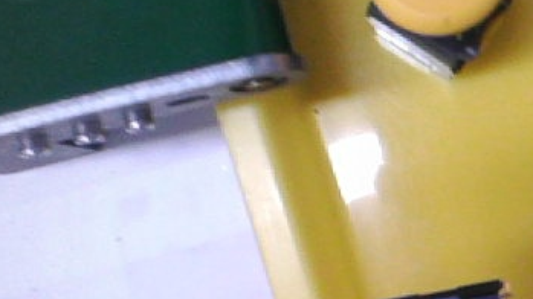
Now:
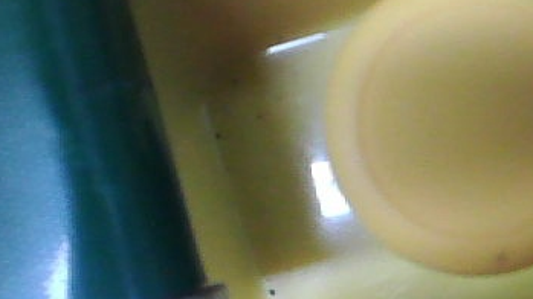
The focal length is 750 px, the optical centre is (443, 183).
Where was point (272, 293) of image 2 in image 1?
[316, 112]
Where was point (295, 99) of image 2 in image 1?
out of view
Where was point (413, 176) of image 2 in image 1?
out of view
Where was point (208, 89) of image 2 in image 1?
out of view
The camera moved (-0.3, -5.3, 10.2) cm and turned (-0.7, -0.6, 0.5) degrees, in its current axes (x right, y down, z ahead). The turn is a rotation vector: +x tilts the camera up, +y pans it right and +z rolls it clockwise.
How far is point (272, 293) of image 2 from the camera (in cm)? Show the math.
Match in image 1: (316, 112)
Lens distortion: small
With the camera's turn undone = (316, 112) rotated by (0.7, 0.6, -0.5) degrees = (323, 104)
Disparity in y = 104 - 293 = -189 px
Pixels from centre = 104 - 183 = -79 px
Depth = (focal length × move down - pixels from centre × move ahead) / disparity = (750 × (-5.3) - (-79) × 10.2) / (-189) = (-3975 - (-805.8)) / (-189) = -3169.2 / (-189) = 16.8 cm
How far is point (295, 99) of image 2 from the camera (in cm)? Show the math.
Match in image 1: out of view, so can't triangulate
Depth ≈ 16.9 cm
